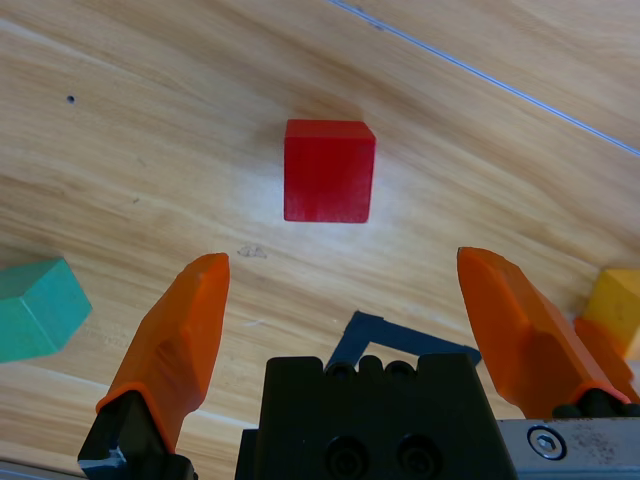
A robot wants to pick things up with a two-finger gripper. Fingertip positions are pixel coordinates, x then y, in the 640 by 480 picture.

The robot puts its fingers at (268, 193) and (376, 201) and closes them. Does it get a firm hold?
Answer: Yes

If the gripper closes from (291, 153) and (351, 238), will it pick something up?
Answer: No

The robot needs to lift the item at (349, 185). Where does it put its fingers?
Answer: [[265, 161], [386, 165]]

